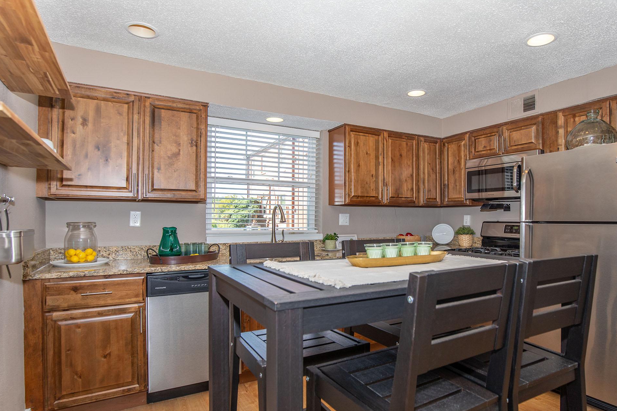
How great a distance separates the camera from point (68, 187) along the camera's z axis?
2.57 meters

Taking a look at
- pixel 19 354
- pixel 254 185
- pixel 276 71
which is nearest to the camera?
pixel 19 354

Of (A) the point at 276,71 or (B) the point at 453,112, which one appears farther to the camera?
(B) the point at 453,112

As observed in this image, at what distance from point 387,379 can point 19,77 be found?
202 cm

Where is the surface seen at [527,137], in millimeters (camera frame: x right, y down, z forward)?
(1976, -611, 3349)

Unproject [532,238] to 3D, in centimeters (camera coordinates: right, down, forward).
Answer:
(158, 23, 258)

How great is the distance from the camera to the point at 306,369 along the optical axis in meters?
1.32

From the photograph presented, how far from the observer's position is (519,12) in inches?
83.7

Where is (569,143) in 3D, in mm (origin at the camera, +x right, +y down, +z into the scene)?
(1827, -434, 2584)

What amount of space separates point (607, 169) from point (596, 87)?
3.54 feet

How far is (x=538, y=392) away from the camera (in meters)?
1.25

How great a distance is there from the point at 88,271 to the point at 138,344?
54 cm

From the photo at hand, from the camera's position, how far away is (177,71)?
2.98 m

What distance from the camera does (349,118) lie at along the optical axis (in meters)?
3.71

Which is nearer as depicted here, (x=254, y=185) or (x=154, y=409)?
(x=154, y=409)

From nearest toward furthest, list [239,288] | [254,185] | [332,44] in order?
[239,288]
[332,44]
[254,185]

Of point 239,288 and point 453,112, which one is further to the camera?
point 453,112

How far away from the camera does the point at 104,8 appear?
7.23 ft

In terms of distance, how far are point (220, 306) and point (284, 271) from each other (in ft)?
0.99

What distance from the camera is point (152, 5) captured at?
7.09ft

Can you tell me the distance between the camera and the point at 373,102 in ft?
12.5

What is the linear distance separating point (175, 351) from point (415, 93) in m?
2.91

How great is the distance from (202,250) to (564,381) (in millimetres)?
2353
